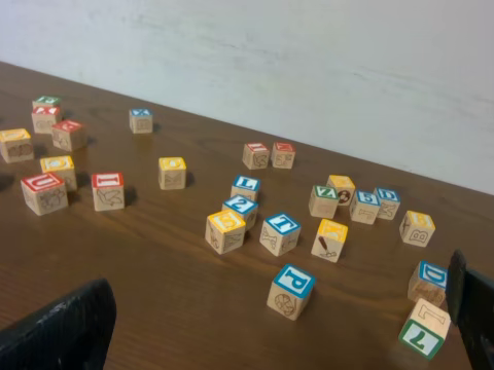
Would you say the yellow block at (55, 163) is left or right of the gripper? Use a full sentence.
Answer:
Compared with the jaws, the yellow block at (55, 163) is off to the left.
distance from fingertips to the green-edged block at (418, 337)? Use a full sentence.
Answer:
Measured at the fingertips, my distance to the green-edged block at (418, 337) is 24.5 cm.
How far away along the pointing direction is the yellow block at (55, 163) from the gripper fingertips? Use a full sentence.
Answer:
Along where the gripper points, the separation between its tips and the yellow block at (55, 163) is 27.1 cm.
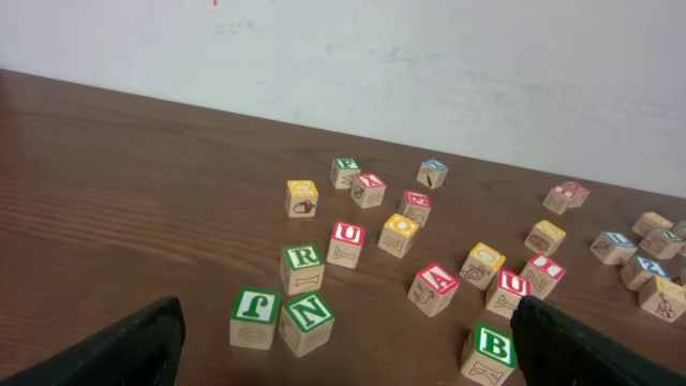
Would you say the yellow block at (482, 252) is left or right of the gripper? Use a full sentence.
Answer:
Compared with the jaws, the yellow block at (482, 252) is off to the right.
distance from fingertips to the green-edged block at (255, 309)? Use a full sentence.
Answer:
Measured at the fingertips, my distance to the green-edged block at (255, 309) is 17.1 cm.
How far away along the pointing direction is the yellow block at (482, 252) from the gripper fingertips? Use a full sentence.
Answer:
Along where the gripper points, the separation between its tips and the yellow block at (482, 252) is 22.0 cm.
